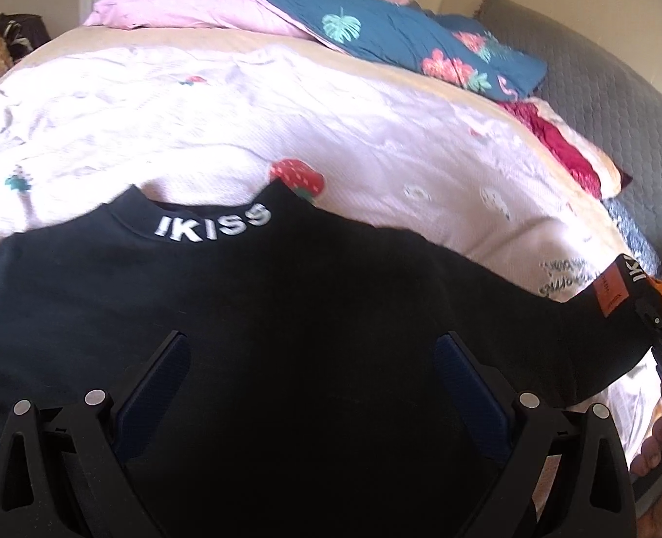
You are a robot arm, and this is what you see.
Tell me the distance from the viewpoint to the spot at pixel (78, 356). Measure in metres.
Answer:
0.130 meters
distance camera the spot at pixel (329, 27)
Measure in metres.
Answer:
0.658 meters
Looking at this photo, what's the depth of the spot at pixel (493, 219), in metres?
Answer:
0.350 meters
which one is more distant the spot at pixel (275, 149) or the spot at pixel (437, 157)
Answer:
the spot at pixel (437, 157)
Distance of the spot at pixel (199, 80) from camera < 0.15 meters?
Answer:
no
How much distance separates the camera from the spot at pixel (168, 462), in metres?
Answer:
0.121 meters
Based on this photo, what's the distance between the spot at pixel (78, 356) and the spot at pixel (168, 462), in metres?
Answer:
0.085 meters
